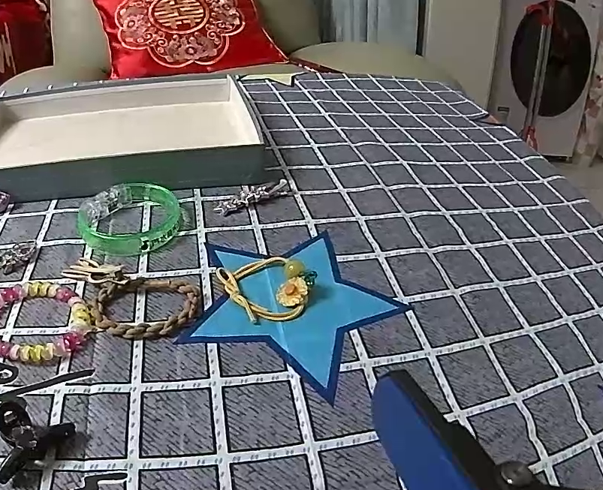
The spot at pixel (336, 257) is further than the spot at pixel (340, 430) by how much? Roughly is fine.

10 cm

Depth estimate for the spot at pixel (7, 374), please. Roughly is fine.

20 cm

What distance is there between the spot at pixel (140, 185) and the spot at pixel (7, 374)? Roughly is fine.

18 cm

closer to camera: the spot at pixel (365, 341) or the spot at pixel (10, 42)?

the spot at pixel (365, 341)

What's the distance from my viewpoint to the spot at pixel (416, 125)? Roughly is fine.

52 cm

